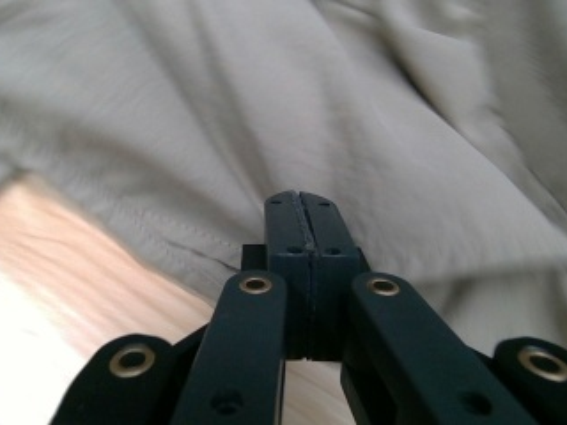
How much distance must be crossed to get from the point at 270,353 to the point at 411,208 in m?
0.115

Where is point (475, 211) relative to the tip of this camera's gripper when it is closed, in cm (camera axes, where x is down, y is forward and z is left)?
(-0.7, 4.5, -7.4)

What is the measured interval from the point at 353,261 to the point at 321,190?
0.083 meters

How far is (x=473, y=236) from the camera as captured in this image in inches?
5.94

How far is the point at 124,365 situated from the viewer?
0.059 meters

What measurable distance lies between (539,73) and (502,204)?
0.070 metres

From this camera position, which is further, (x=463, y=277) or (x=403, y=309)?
(x=463, y=277)

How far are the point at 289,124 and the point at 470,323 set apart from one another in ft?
0.344

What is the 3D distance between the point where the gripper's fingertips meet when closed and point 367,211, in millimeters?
58

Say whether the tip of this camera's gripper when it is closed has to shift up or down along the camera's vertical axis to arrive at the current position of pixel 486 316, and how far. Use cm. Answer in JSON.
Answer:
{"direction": "down", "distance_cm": 3.3}

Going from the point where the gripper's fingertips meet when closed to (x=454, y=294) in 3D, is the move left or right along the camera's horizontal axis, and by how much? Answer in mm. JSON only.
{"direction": "right", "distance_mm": 62}

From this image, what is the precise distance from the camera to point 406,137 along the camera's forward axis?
17.3 centimetres

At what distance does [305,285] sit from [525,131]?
6.13 inches

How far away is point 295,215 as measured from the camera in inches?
4.34

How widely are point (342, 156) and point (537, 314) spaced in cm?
9.7

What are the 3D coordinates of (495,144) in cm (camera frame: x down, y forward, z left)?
(-3.1, 18.1, -9.7)

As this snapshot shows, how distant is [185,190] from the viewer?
15.5 centimetres

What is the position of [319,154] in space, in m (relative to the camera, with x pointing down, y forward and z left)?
(-0.024, 0.165, -0.015)

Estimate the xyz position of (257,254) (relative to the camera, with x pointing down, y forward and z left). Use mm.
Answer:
(10, 97, 7)

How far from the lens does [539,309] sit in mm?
152

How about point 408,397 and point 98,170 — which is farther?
point 98,170

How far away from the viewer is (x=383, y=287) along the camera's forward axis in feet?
0.256

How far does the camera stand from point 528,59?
18.5cm

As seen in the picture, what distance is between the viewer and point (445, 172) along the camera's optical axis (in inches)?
6.60

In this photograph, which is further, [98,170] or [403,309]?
[98,170]
